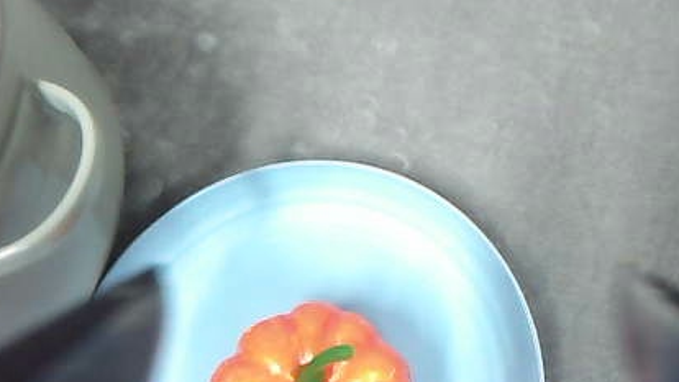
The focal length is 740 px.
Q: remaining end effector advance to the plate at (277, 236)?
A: 7.9 inches
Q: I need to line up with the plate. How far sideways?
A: left: 2.2 inches
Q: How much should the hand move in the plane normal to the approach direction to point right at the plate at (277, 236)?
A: left: 2.2 inches, down: 3.9 inches
